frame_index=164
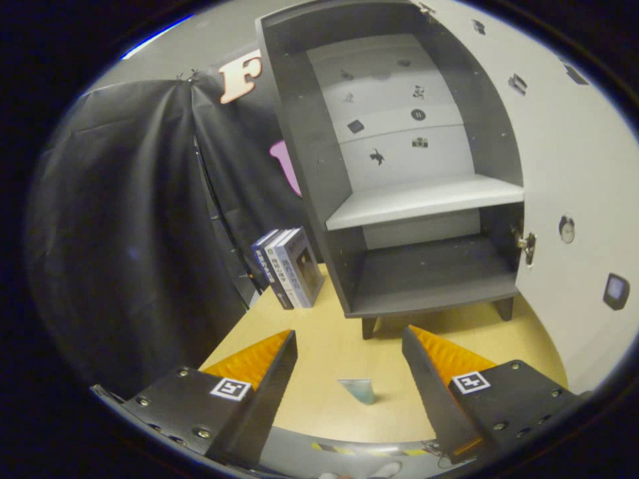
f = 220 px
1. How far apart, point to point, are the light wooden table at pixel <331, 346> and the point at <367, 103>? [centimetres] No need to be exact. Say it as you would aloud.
sixty-seven centimetres
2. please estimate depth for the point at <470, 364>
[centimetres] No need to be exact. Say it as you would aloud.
seven centimetres
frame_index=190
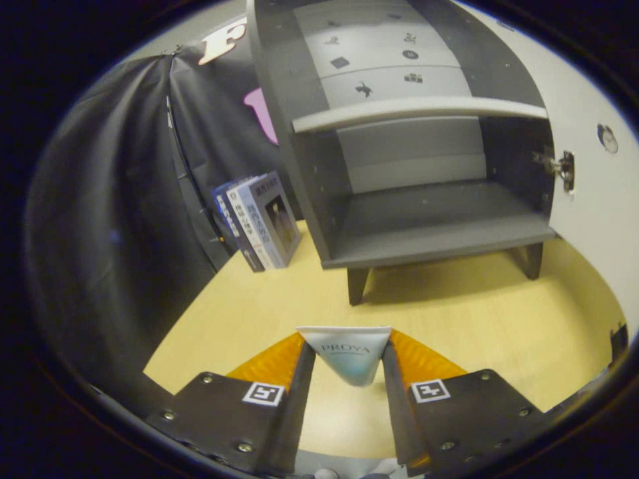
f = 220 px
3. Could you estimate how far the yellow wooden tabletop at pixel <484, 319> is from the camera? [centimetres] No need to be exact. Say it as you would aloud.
twenty-two centimetres
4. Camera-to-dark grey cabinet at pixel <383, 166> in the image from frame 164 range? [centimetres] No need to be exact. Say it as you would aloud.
forty-nine centimetres
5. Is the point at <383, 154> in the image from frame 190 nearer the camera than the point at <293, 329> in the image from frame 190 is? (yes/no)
no
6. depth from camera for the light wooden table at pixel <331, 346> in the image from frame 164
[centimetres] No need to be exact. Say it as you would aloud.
forty-four centimetres
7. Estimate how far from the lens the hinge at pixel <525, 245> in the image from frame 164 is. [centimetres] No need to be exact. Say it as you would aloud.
twenty-one centimetres
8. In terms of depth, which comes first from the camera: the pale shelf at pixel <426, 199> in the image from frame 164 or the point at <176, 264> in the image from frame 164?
the pale shelf at pixel <426, 199> in the image from frame 164
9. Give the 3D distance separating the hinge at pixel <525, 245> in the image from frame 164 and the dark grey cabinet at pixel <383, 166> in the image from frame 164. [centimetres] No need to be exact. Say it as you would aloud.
thirty-eight centimetres
